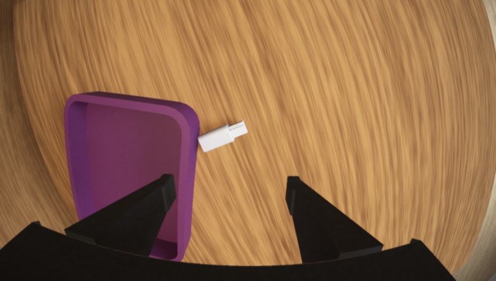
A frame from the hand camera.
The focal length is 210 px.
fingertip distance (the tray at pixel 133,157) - 158 mm.
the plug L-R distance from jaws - Left: 15 mm.
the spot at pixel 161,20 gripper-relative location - Left: 79 mm, up: 129 mm, forward: 103 mm.
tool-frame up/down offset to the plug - Up: 8 mm.
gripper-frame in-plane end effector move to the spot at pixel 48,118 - Left: 276 mm, up: 32 mm.
